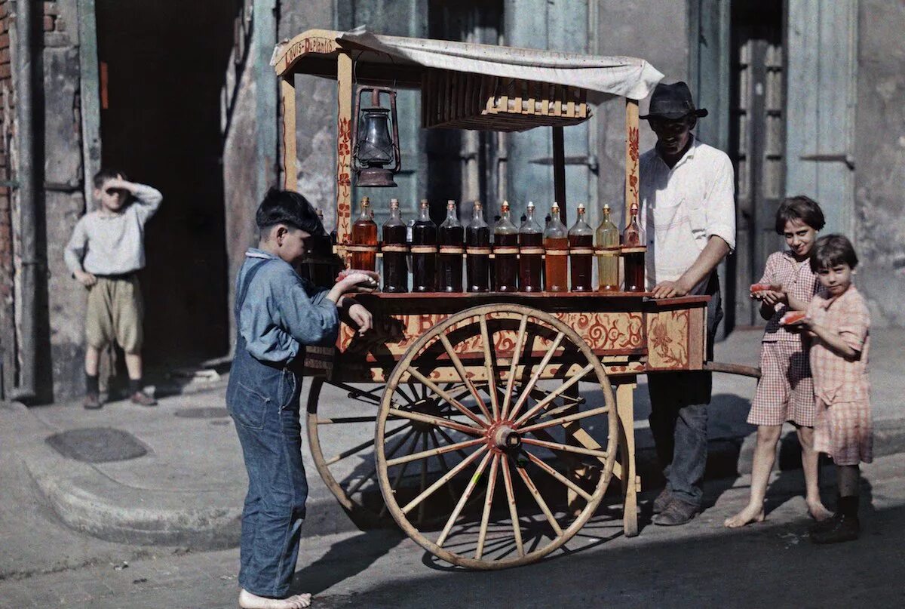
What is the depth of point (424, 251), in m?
4.598
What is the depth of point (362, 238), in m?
4.508
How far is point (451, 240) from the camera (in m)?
4.629
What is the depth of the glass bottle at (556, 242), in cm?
468.0
